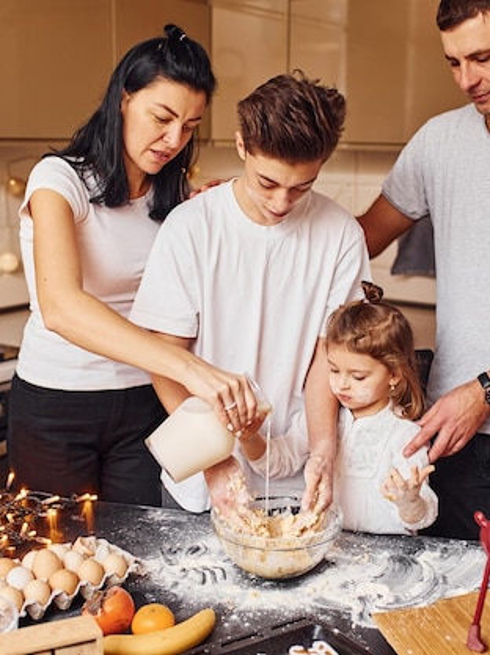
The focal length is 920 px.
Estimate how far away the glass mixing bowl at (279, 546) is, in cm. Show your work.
Edge pixels: (214, 532), (339, 532)
Real size ≈ 18.0 cm
Size in pixels = 339 - 214 = 125 px
Depth = focal length · real size / size in pixels = 920 · 18.0 / 125 = 132.5 cm
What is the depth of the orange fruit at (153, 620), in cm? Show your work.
Edge pixels: (130, 627), (174, 616)
Real size ≈ 5.8 cm
Size in pixels = √((174 - 130)² + (627 - 616)²) = 45 px
Depth = focal length · real size / size in pixels = 920 · 5.8 / 45 = 118.6 cm
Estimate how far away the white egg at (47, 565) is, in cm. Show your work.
Edge pixels: (32, 564), (62, 564)
Real size ≈ 4.1 cm
Size in pixels = 62 - 32 = 30 px
Depth = focal length · real size / size in pixels = 920 · 4.1 / 30 = 125.7 cm
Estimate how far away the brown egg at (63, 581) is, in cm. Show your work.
Edge pixels: (48, 581), (79, 581)
Real size ≈ 4.2 cm
Size in pixels = 79 - 48 = 31 px
Depth = focal length · real size / size in pixels = 920 · 4.2 / 31 = 124.6 cm
